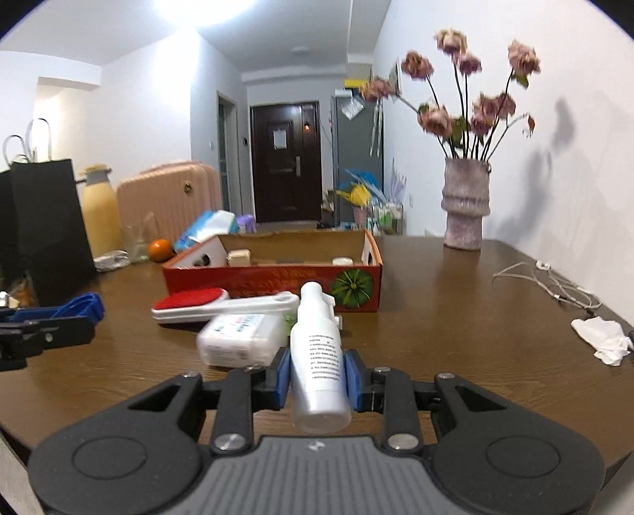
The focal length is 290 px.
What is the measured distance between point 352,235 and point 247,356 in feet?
1.275

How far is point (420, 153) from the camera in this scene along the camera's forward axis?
1.686 metres

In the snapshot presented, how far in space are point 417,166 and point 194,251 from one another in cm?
173.5

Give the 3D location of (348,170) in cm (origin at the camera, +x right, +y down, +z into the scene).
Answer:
(30.3, -116.5, 280.4)

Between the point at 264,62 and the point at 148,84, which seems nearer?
the point at 148,84

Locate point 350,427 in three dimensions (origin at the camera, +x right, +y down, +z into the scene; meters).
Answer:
(0.027, 0.117, 0.224)

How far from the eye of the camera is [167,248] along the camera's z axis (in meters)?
0.692

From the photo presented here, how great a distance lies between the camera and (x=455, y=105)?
106.2 centimetres

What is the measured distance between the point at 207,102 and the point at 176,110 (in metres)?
0.560

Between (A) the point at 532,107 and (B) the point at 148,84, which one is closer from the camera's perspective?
(A) the point at 532,107

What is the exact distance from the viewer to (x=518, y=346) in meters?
0.307

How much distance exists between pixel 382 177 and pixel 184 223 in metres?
2.759

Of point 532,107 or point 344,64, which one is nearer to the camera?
point 532,107

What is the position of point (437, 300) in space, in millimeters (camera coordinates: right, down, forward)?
(188, 23, 438)

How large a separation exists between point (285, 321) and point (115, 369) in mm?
226

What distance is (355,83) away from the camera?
277.5 centimetres

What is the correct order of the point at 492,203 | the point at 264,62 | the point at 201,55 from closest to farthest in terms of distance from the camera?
1. the point at 492,203
2. the point at 201,55
3. the point at 264,62

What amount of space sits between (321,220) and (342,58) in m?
2.645

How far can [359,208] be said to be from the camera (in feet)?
9.242

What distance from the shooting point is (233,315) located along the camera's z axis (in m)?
0.325

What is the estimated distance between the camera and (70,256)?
0.510 meters

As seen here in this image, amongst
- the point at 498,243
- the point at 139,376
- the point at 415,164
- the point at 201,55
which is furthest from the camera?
the point at 201,55

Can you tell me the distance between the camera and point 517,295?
44.1cm
